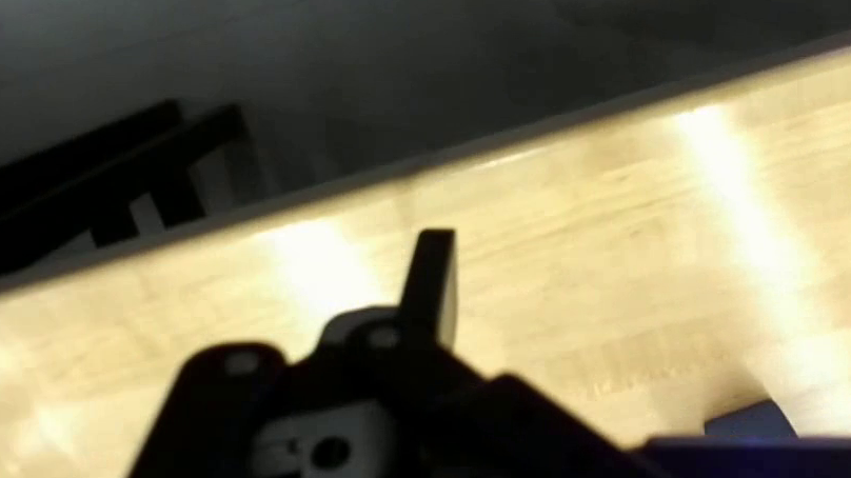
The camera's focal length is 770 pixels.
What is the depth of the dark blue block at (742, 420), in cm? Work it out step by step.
True span: about 3.7 cm
Opposite edges: (705, 422), (787, 418)
Span in the image = sqrt((787 - 705)^2 + (422 - 418)^2) = 82 px
Depth = focal length * true span / span in the image = 770 * 3.7 / 82 = 34.7 cm
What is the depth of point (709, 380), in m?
0.36
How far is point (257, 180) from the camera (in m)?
1.36
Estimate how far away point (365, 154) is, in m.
1.36
